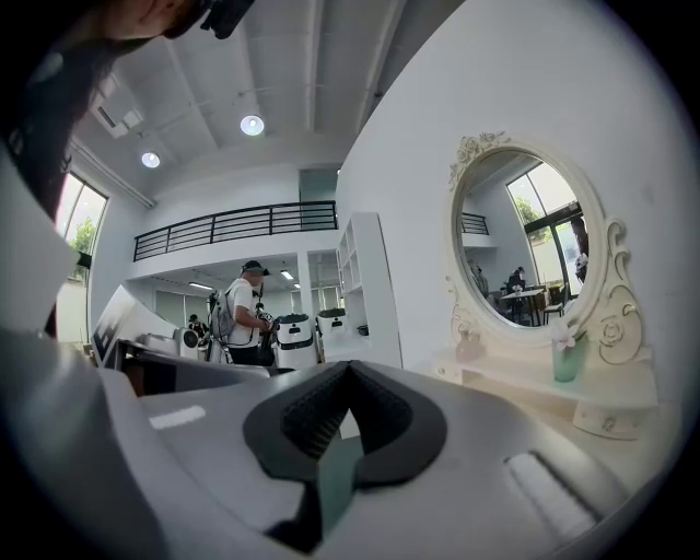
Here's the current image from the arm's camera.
The real-world distance between the point at column 439, row 176 and the point at column 319, row 333 is approximately 2.5 m.
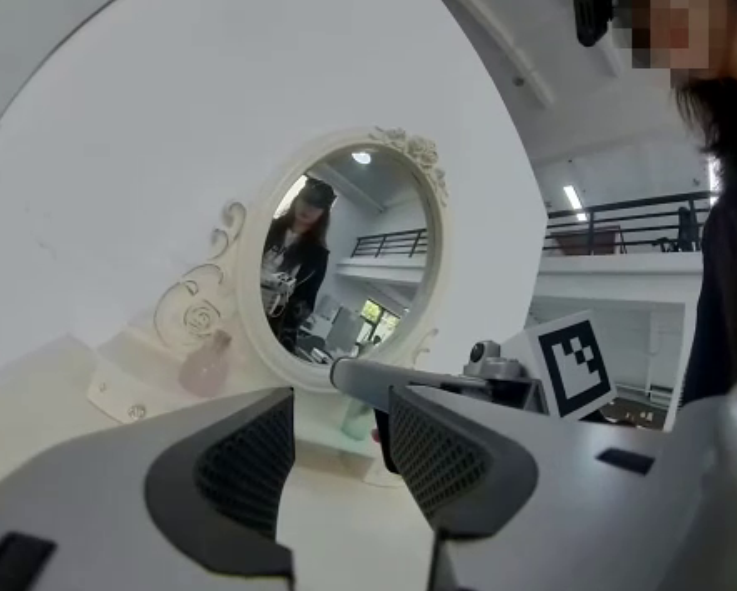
The real-world distance between the pale pink container at column 207, row 368 and the point at column 484, row 107 is approximately 1.3 m.
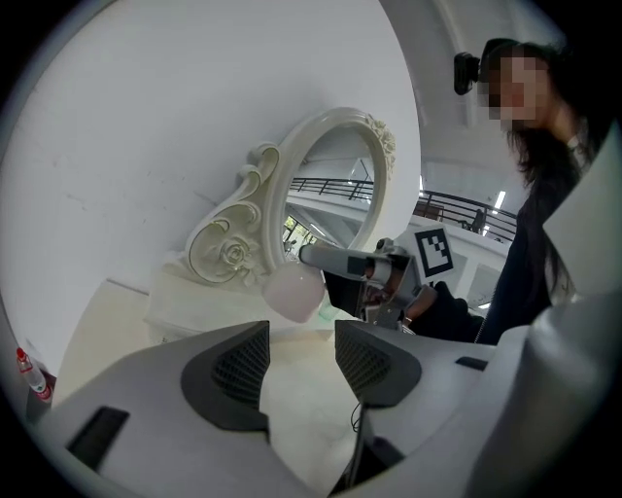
The real-world distance between the point at column 423, row 182 and the pale pink container at column 293, row 293 is approximately 5.9 m.
